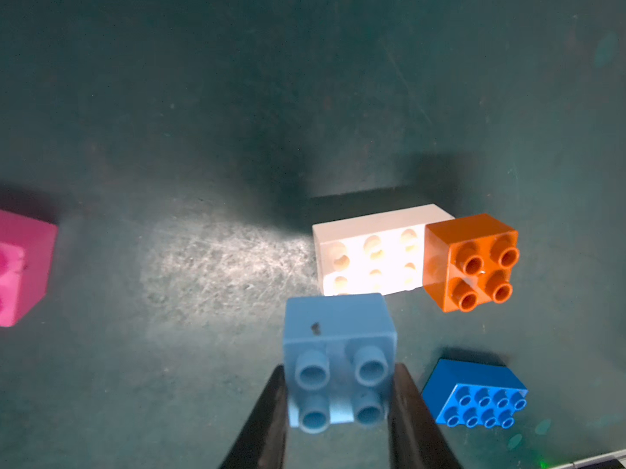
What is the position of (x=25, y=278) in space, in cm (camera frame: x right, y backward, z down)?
(-10.0, -11.1, 1.4)

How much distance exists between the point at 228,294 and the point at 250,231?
0.032 meters

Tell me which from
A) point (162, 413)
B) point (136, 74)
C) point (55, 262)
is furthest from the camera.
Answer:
point (162, 413)

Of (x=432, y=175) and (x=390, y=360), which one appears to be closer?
(x=390, y=360)

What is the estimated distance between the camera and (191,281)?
136 millimetres

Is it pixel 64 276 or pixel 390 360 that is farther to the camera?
pixel 64 276

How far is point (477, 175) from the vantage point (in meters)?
0.135

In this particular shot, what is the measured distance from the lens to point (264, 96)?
11.0 cm

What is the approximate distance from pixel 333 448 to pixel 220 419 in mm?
79

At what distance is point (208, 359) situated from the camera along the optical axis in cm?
15.3

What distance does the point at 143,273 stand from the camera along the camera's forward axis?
0.131 metres

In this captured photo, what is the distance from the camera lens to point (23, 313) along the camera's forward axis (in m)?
0.117

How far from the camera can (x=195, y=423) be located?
0.168 metres

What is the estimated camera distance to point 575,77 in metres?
0.124

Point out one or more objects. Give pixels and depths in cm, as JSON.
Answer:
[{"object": "white bar", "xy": [367, 259], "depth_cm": 12.1}]

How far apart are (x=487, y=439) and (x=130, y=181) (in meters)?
0.291

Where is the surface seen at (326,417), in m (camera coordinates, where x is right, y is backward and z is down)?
(0.004, -0.086, 0.049)

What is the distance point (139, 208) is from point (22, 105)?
0.045 metres
